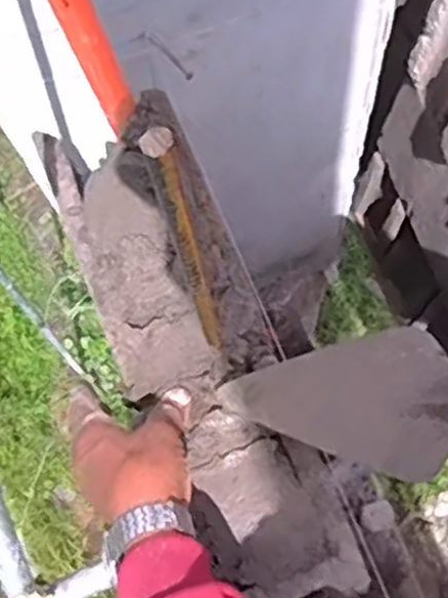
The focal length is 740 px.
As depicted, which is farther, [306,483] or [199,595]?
[306,483]

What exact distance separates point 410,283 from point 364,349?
0.865 m

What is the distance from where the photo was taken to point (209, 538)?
532mm

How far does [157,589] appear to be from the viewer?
403 millimetres

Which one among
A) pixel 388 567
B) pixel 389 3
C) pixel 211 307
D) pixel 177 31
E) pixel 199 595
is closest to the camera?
pixel 199 595

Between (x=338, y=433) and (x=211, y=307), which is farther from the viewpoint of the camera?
(x=211, y=307)

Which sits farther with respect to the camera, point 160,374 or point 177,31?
point 177,31

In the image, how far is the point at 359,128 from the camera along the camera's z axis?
1.032 meters

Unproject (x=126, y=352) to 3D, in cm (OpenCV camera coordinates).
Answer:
(-7.6, 4.3, 58.2)

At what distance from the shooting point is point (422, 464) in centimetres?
49.3

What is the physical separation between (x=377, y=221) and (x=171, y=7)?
86.1 centimetres

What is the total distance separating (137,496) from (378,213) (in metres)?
1.079

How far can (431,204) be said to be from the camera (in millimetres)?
1152

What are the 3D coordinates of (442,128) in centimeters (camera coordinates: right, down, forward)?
(31.3, -24.3, 105.7)

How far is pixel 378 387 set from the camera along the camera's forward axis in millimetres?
519

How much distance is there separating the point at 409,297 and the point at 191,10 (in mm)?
856

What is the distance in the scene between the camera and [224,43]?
750mm

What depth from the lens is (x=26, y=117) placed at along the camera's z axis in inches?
28.85

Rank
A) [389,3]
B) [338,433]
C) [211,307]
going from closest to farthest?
[338,433] < [211,307] < [389,3]

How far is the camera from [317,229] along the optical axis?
52.96 inches

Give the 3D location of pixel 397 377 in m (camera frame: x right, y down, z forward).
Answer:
(0.123, 0.056, 0.518)

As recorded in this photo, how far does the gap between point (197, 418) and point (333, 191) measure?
2.420ft

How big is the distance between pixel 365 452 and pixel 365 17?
0.500m
